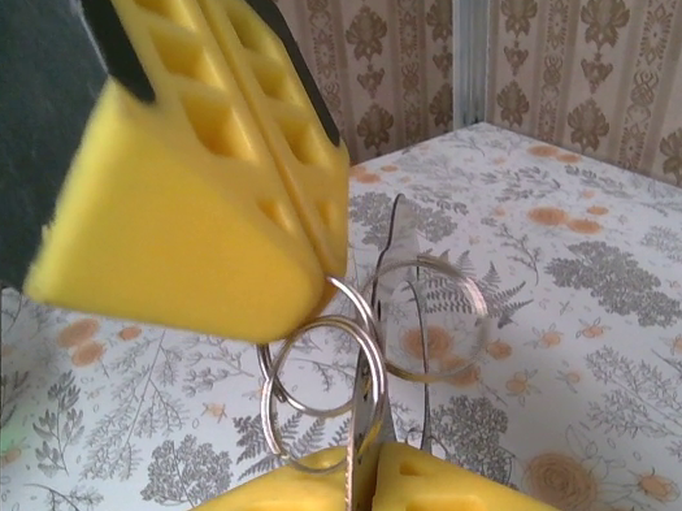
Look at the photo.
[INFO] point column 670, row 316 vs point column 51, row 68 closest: Point column 51, row 68.
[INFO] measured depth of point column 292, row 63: 10.4 cm.
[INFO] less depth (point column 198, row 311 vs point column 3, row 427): Point column 198, row 311.
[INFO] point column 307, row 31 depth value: 69.7 cm.
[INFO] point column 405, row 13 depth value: 75.6 cm.
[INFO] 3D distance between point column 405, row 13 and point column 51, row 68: 77.8 cm.
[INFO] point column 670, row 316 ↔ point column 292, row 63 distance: 41.6 cm.
